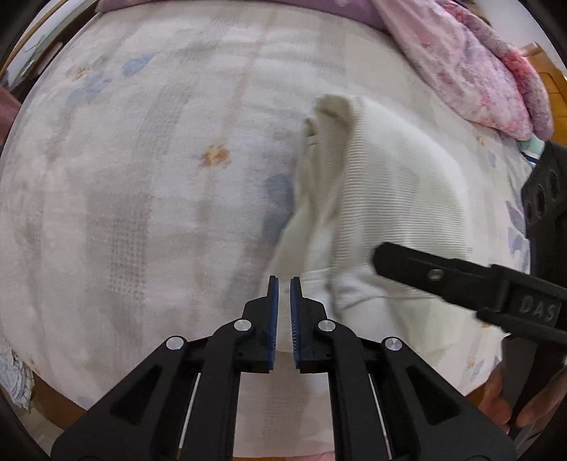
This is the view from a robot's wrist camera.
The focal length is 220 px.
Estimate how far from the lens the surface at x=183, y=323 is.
From the viewpoint of this photo, the surface at x=183, y=323 is 0.212m away.

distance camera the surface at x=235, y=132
From where the picture was taken, the surface at x=235, y=132 is about 0.236m away.

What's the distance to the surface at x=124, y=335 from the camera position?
Looking through the camera, the surface at x=124, y=335 is about 0.194m away.

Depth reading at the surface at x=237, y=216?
From the lens, the surface at x=237, y=216 is about 0.228m away.

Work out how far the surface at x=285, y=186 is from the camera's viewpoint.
Looking through the camera, the surface at x=285, y=186 is about 0.238m away.

